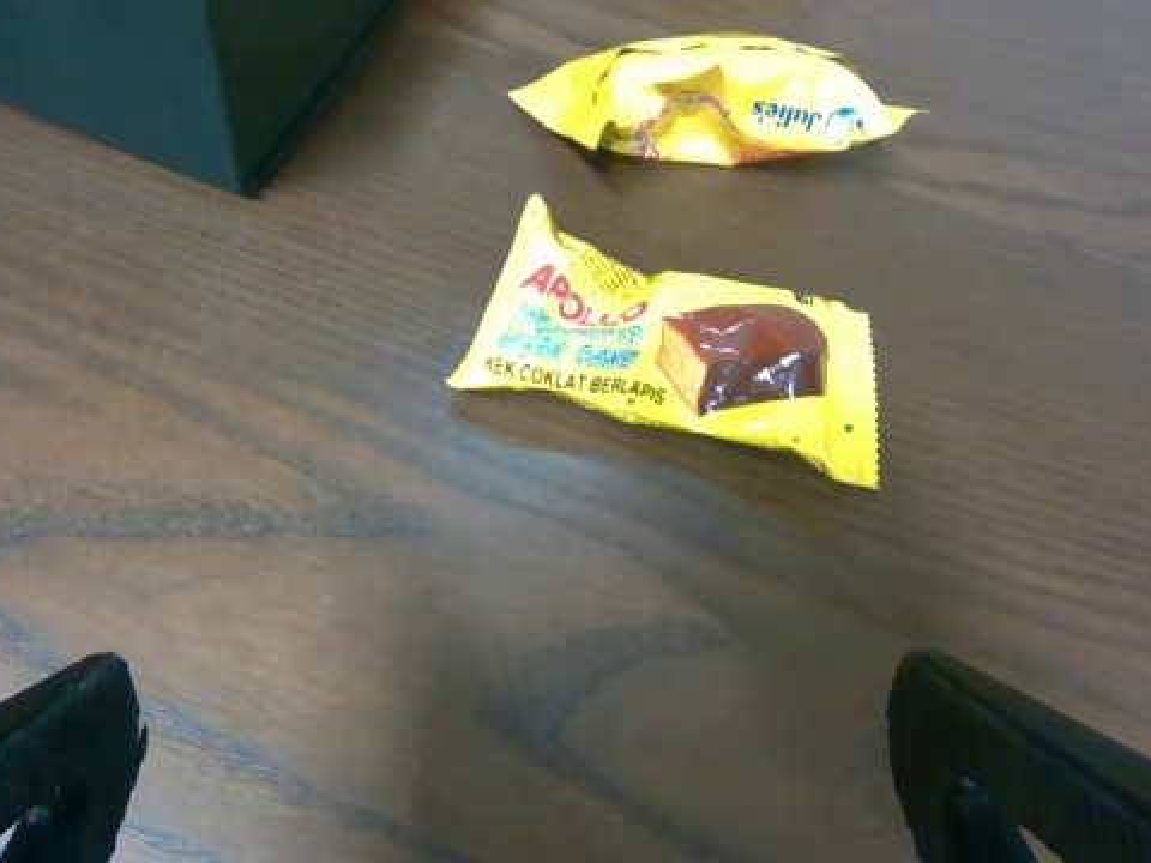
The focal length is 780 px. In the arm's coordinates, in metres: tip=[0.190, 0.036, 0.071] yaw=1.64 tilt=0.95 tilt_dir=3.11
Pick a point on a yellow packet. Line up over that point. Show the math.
Yellow packet: pixel (718, 358)
Spot straight below the gripper: (449, 778)
Offset right in the image ~ 0.061 m
Offset up in the image ~ 0.096 m
Image right, in the arm's axes = (cos(yaw), sin(yaw)) = (cos(1.64), sin(1.64)) = (-0.069, 0.998)
Image up, in the arm's axes = (-sin(yaw), cos(yaw)) = (-0.998, -0.069)
Move = offset right * image right + offset up * image up = 0.061 * (-0.069, 0.998) + 0.096 * (-0.998, -0.069) = (-0.100, 0.054) m
Target = tip + move = (0.190, 0.036) + (-0.100, 0.054) = (0.090, 0.090) m
Distance to move = sqrt((-0.100)**2 + 0.054**2) = 0.114 m
Lined up before moving (within 0.02 m)? 0.114 >= 0.02, so no
